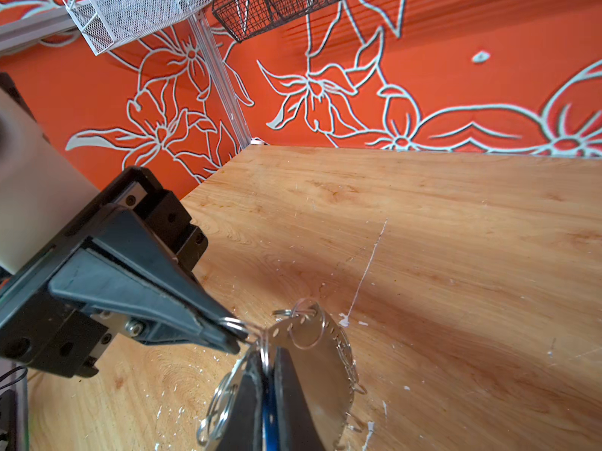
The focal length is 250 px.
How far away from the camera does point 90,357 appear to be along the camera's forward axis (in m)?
0.129

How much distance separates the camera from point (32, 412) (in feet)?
1.049

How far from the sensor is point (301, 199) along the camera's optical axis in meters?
0.516

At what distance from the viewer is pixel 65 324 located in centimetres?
10.6

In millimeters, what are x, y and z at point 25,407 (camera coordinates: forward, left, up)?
(328, 406, -252)

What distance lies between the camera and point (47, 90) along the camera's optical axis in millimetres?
458

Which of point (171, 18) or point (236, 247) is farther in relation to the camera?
point (171, 18)

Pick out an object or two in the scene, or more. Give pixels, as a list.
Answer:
- blue tag [271, 422]
- keyring [349, 371]

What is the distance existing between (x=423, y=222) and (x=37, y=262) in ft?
1.359

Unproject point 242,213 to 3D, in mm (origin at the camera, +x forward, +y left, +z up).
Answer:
(545, 133, 26)

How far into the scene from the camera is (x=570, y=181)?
0.377 meters

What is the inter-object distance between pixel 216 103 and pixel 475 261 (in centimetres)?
75.7

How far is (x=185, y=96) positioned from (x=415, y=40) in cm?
58.0

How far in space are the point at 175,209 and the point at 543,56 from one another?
20.11 inches

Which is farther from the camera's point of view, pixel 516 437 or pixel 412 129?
pixel 412 129

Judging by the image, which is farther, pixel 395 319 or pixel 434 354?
pixel 395 319

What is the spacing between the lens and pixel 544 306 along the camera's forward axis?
27.7 cm

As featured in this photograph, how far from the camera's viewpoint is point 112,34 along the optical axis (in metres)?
0.413
